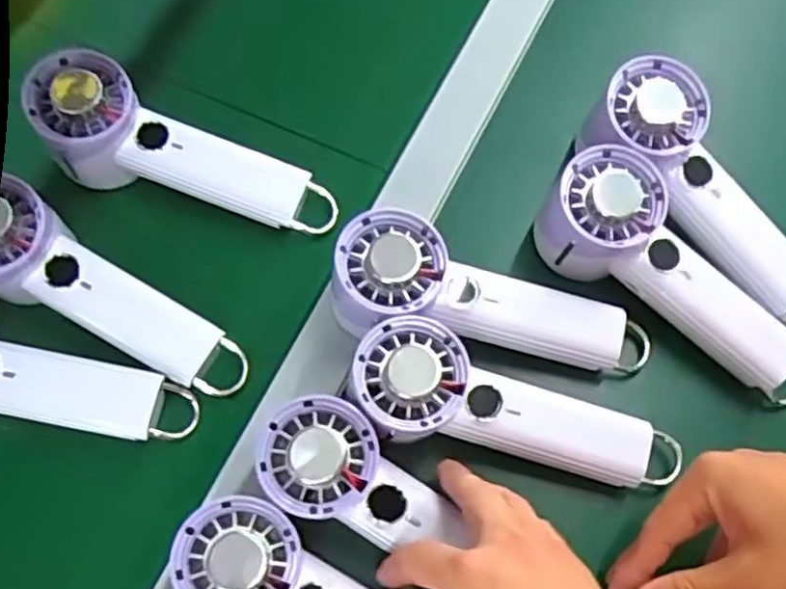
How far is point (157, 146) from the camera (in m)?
0.444
